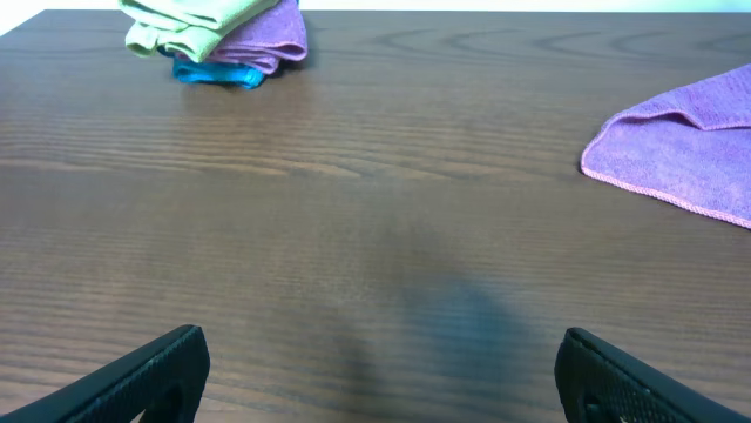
The distance separating the cloth at [669, 150] from the fingertips is 36 cm.
